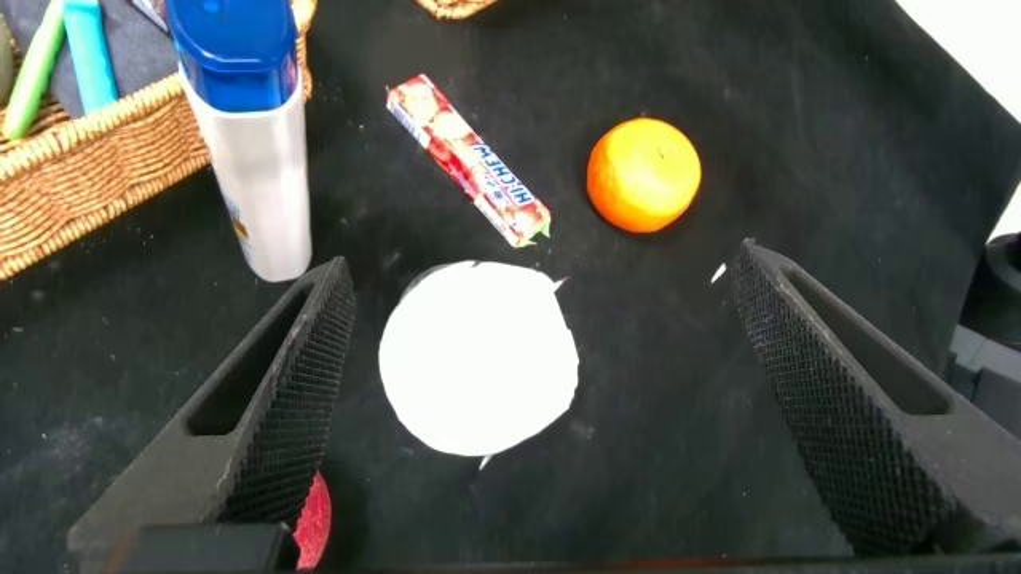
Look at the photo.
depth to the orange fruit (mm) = 321
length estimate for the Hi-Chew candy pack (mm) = 128
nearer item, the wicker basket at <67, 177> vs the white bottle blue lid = white bottle blue lid
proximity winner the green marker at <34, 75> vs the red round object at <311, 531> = red round object
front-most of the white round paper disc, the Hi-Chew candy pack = white round paper disc
